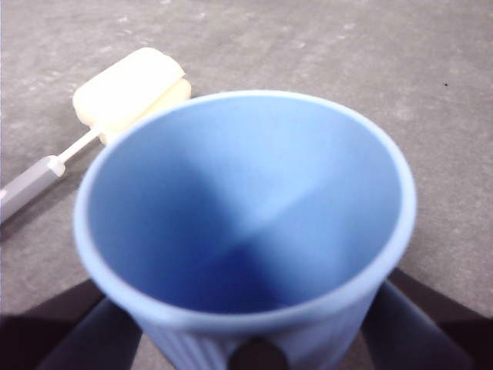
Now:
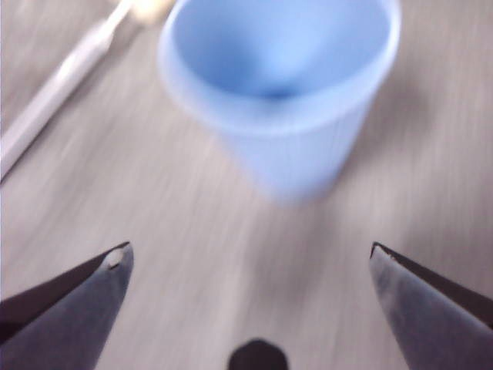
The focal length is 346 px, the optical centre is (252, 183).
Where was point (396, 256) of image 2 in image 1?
on the gripper
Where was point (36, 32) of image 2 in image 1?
out of view
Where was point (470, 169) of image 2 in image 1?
out of view
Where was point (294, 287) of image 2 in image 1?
out of view
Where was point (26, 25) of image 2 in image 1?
out of view
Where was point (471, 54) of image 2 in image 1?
[479, 227]
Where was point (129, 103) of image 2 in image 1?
[69, 242]
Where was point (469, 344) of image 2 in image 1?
on the gripper
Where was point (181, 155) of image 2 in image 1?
hidden
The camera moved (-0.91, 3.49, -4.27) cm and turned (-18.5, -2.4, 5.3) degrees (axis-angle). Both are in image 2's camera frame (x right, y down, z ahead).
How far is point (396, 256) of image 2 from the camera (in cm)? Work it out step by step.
In image 1: it moves with the camera, so can't triangulate
Depth by eye ≈ 11.8 cm
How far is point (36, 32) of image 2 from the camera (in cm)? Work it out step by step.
In image 1: out of view, so can't triangulate
Depth by eye ≈ 31.1 cm
